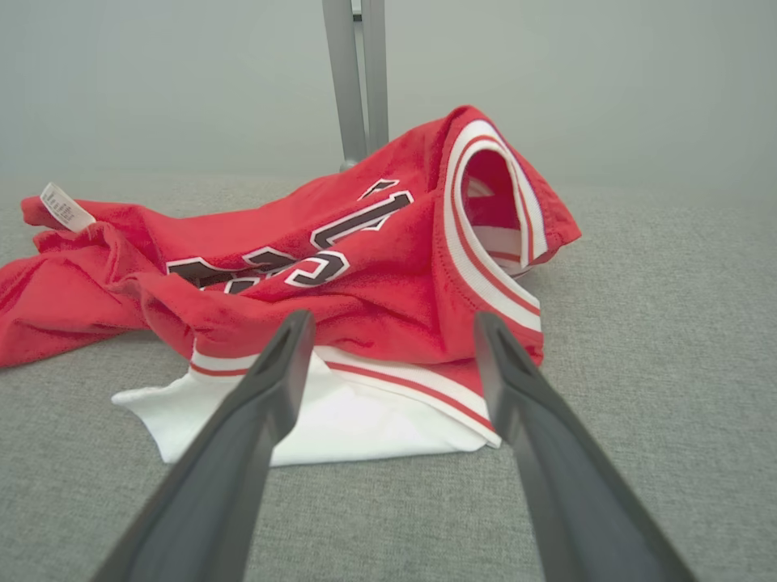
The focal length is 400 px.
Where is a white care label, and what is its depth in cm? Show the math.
Pixel: (71, 215)
Edges: (44, 190), (85, 227)
Apparent size = sqrt((85 - 44)**2 + (227 - 190)**2) = 55 px
Real size ~ 3.4 cm
Depth = focal length * real size / apparent size = 400 * 3.4 / 55 = 24.7 cm
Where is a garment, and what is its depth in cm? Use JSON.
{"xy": [391, 249], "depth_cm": 19.1}
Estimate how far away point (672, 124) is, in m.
0.537
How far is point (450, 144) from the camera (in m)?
0.182
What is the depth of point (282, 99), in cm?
61.8
